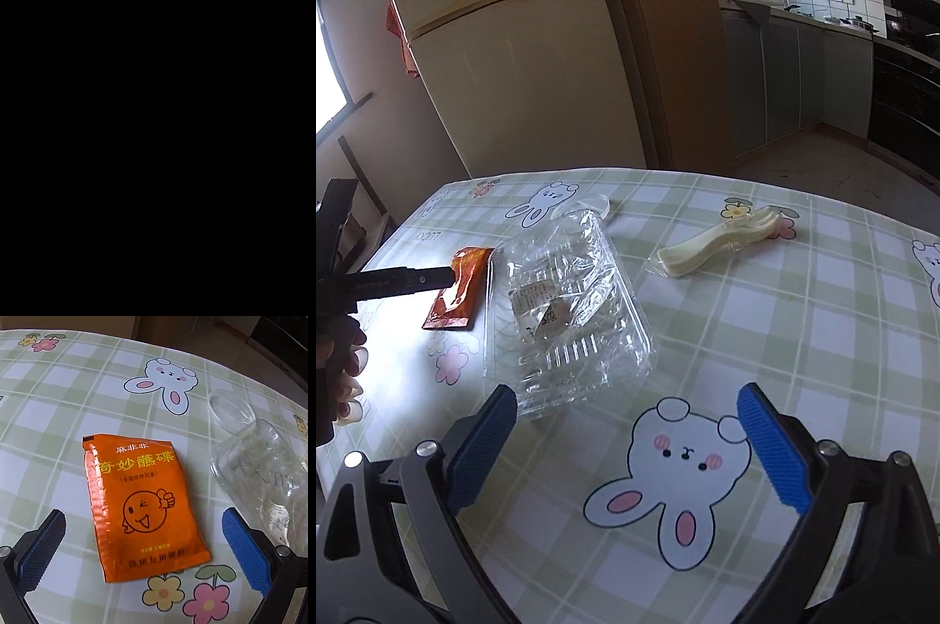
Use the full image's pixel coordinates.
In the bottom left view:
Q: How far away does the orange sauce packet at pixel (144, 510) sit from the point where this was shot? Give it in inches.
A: 5.4
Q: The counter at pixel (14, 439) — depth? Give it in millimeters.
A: 155
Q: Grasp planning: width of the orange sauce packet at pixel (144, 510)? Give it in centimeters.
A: 7.1
